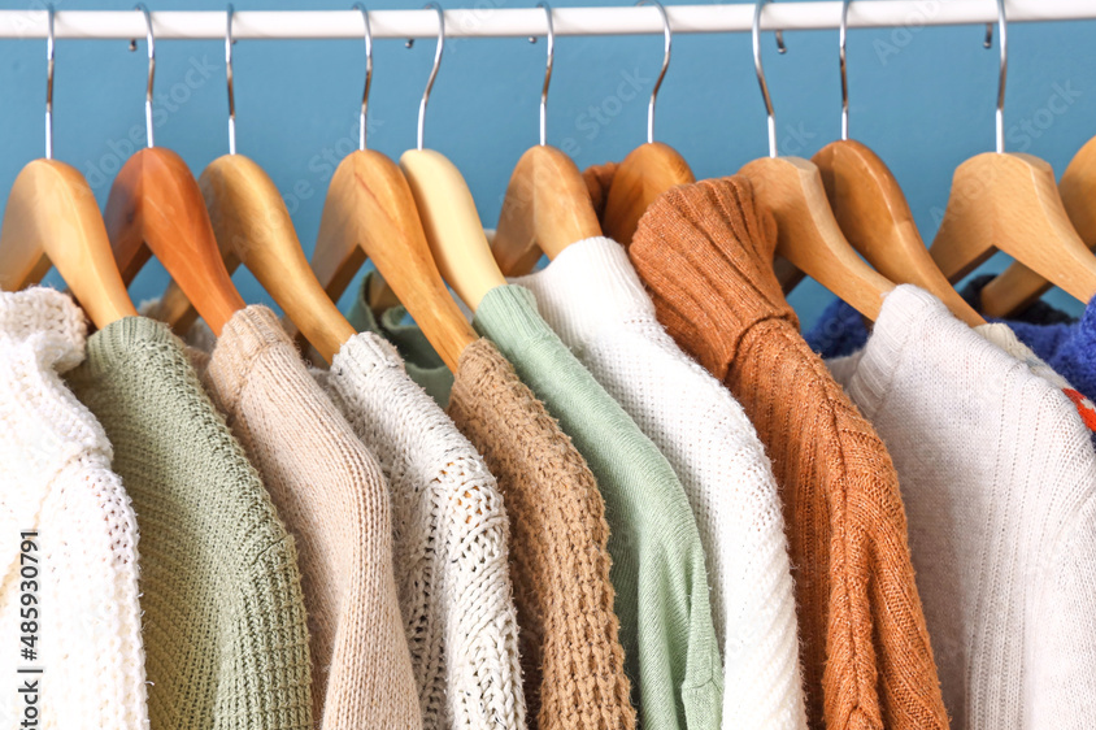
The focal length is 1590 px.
* **the wooden hanger at (385, 239) depth (from camera):** 29 inches.
* **range to the hanger hook at (1003, 66):** 31 inches.
